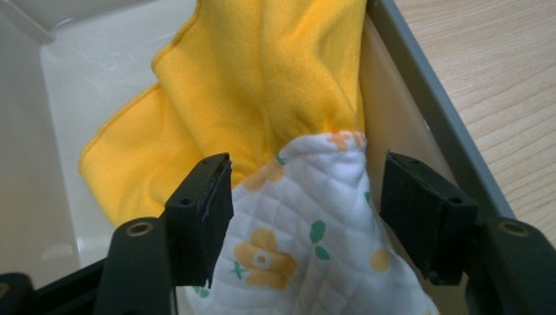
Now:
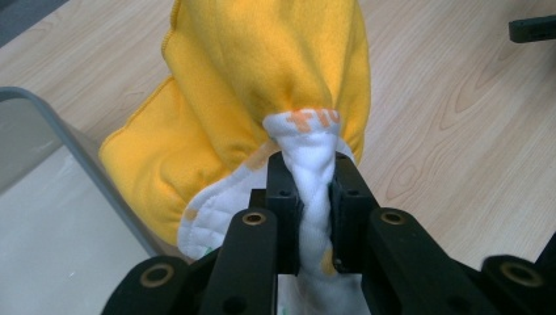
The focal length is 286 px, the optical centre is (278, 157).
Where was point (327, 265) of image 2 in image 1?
moved
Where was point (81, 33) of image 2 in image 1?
out of view
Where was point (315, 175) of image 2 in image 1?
moved
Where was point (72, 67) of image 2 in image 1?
out of view
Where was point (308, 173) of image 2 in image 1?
moved
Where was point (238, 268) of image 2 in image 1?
on the gripper
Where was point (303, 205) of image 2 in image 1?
moved
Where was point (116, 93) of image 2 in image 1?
out of view
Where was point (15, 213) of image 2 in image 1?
[146, 36]
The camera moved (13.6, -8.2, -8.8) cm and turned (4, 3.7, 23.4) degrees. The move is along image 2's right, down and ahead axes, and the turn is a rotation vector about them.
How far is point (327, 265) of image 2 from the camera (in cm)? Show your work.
Same point in image 1: it moved, so can't triangulate
Estimated depth ≈ 8.3 cm
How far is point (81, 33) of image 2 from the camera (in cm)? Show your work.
Same point in image 1: out of view, so can't triangulate
Estimated depth ≈ 35.8 cm
